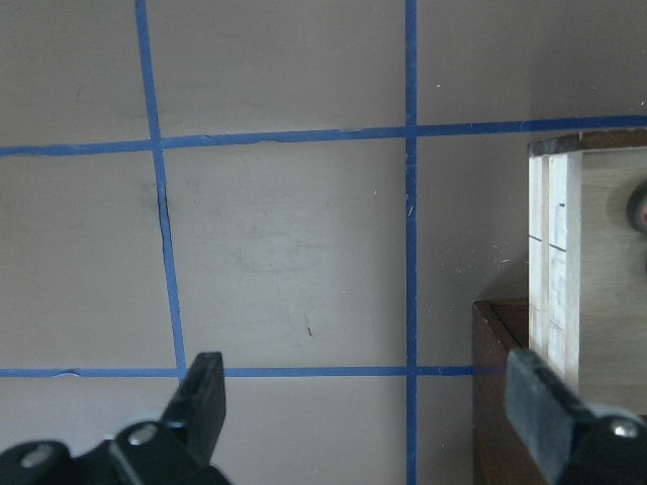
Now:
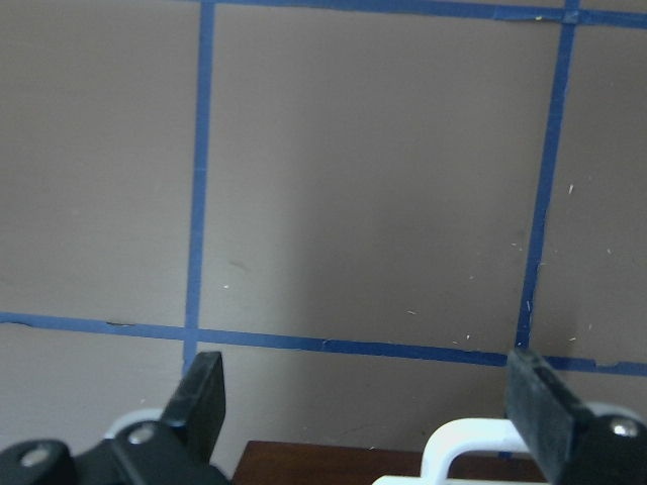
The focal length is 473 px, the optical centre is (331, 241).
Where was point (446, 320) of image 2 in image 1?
[622, 93]
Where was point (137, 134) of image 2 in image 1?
out of view
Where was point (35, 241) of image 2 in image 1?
[278, 69]
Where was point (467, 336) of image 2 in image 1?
[640, 105]
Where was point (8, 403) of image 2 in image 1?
[263, 210]
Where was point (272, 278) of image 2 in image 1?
[475, 74]
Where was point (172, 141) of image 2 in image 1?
out of view
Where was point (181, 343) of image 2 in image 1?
[402, 140]
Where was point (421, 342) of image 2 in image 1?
[601, 114]
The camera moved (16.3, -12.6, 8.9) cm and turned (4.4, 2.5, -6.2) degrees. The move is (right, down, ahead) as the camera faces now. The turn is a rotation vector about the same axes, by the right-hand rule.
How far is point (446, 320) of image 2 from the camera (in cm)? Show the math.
Match in image 1: (622, 93)
Lens distortion: small
Without the rotation = (622, 93) rotated by (-4.4, -2.5, 6.2) degrees = (601, 165)
Shift in x = 601 − 446 = 155 px
Pixels from centre = 601 − 331 = 270 px
Depth = (focal length × move right − pixels from centre × move ahead) / shift = (473 × 16.3 − 270 × 8.9) / 155 = (7709.9 − 2403) / 155 = 5306.9 / 155 = 34.2 cm
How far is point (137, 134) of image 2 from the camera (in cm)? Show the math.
Match in image 1: out of view, so can't triangulate
Depth ≈ 32.9 cm
